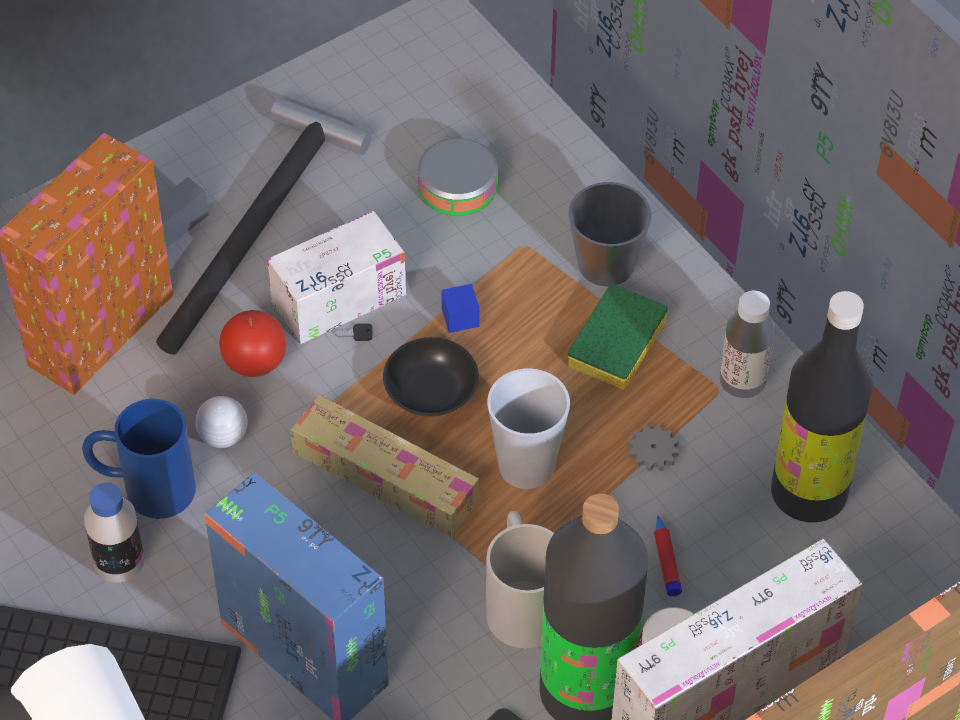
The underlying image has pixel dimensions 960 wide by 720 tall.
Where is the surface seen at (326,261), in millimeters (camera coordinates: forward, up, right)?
(2575, 99, -155)

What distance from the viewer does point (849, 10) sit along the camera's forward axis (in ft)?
8.273

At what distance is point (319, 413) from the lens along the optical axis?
250.3 cm

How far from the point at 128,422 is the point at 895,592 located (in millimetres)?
750

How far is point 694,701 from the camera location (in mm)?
2094

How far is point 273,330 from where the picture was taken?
8.350 ft

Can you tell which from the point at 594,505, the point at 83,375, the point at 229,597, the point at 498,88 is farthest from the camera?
the point at 498,88

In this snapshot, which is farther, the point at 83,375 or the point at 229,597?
the point at 83,375

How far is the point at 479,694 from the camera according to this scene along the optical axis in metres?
2.370

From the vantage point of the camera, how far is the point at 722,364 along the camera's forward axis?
255.5 centimetres

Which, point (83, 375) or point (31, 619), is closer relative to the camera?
point (31, 619)

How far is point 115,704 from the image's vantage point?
6.031 ft

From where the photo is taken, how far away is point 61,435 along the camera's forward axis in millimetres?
2537

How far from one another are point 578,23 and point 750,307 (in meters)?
0.686

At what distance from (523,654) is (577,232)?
0.452m

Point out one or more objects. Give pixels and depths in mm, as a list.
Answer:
- gear [653, 448]: 2521 mm

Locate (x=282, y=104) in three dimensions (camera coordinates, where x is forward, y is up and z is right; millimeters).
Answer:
(2760, 276, -214)

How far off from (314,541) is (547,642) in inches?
8.91
